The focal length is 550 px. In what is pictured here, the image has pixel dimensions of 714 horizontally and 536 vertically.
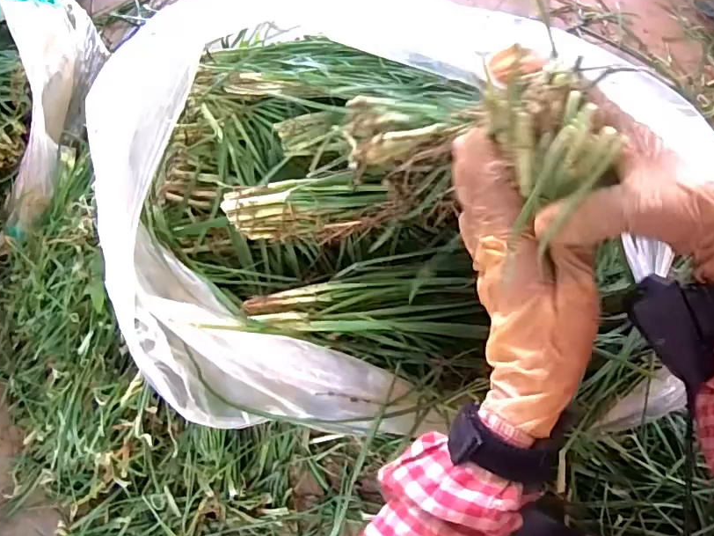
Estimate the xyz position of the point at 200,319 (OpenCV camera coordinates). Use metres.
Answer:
(-0.131, 0.040, 0.435)

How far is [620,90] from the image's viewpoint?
46.0 cm

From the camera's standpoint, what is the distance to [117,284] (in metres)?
0.39

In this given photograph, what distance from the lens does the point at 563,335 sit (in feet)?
0.86

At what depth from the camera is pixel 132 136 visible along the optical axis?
0.37 m

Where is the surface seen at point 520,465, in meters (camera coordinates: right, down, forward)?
(0.085, 0.108, 0.273)

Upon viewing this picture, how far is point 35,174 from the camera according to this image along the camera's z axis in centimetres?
73.4

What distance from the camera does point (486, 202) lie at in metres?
0.31

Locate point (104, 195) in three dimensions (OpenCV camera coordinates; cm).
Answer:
(-18.9, -5.2, 36.8)

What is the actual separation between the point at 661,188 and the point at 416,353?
0.27m

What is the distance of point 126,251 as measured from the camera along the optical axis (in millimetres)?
382

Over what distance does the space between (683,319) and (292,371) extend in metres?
0.32

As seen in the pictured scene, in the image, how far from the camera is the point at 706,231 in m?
0.23

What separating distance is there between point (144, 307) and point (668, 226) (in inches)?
14.71

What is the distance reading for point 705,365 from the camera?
27.1 centimetres
